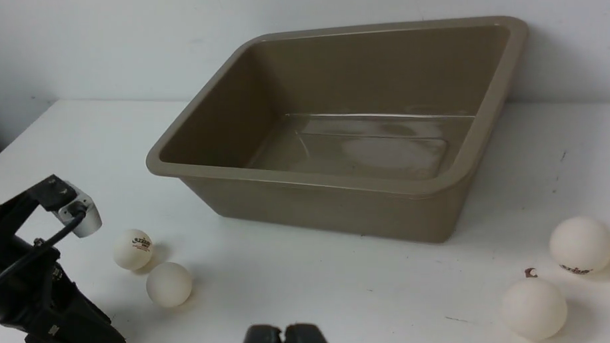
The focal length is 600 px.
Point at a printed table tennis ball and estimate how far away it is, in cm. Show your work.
Position in the image: (583, 239)
Endpoints: (582, 216), (582, 273)
Size in pixels = 273 - 216 = 57 px
True size ≈ 3.9 cm
Depth = focal length * true size / size in pixels = 600 * 3.9 / 57 = 41.1 cm
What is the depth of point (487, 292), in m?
0.44
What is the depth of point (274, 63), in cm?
66.3
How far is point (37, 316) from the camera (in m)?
0.44
